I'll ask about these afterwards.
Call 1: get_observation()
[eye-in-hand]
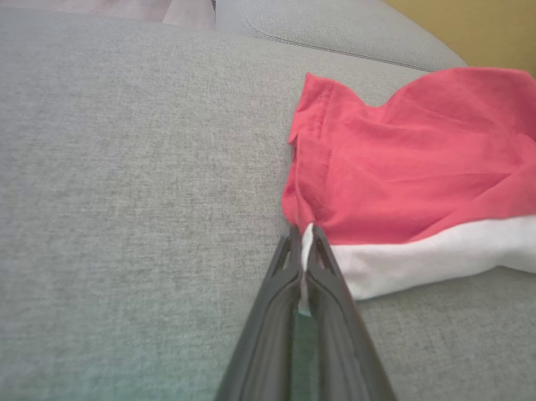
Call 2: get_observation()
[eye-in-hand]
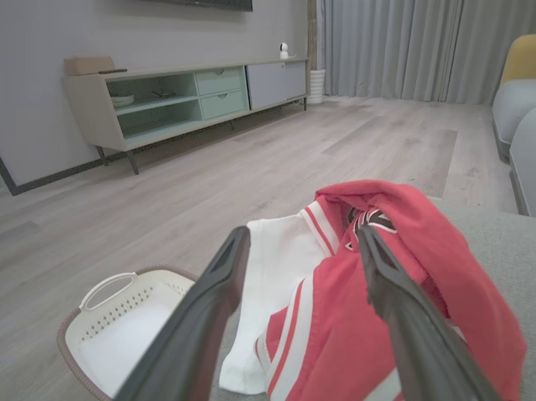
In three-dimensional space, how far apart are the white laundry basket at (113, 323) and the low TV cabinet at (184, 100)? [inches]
58.3 in
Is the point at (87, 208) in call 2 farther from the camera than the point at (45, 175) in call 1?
Yes
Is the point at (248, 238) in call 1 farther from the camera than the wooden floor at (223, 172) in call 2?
No
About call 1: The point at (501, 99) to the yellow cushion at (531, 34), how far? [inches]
23.7 in
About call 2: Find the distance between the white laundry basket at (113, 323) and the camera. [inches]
23.1 in
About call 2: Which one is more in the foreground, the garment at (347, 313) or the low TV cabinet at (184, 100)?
The garment
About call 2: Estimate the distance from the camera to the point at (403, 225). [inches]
5.7 in
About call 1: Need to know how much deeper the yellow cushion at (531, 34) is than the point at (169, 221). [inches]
15.7 in
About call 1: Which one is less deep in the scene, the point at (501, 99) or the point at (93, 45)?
The point at (501, 99)
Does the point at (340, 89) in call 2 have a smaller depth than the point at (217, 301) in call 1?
No
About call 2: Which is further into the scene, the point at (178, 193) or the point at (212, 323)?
The point at (178, 193)
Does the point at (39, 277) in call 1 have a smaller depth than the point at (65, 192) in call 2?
Yes
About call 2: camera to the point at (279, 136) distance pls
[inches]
83.0 in
